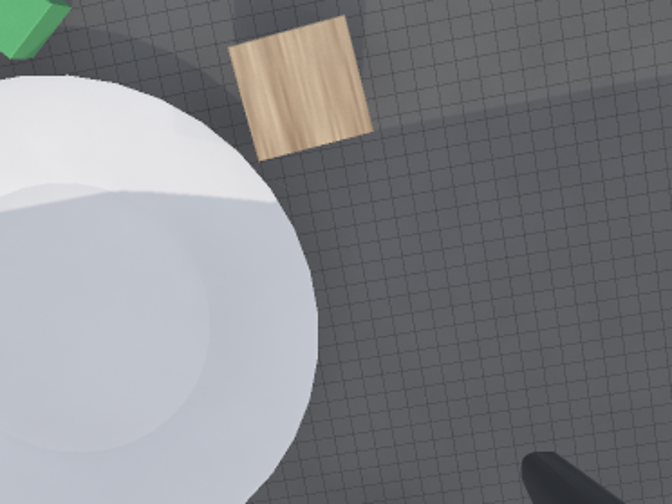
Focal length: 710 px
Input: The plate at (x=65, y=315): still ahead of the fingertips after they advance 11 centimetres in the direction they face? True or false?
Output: True
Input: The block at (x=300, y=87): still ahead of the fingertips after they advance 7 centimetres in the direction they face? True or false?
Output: True
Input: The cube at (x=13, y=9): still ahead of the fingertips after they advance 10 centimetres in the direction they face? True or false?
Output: True
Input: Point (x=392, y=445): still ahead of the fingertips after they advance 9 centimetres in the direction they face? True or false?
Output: True
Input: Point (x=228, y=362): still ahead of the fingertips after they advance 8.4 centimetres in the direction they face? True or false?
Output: True
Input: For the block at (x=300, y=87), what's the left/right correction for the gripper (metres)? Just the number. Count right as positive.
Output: 0.019
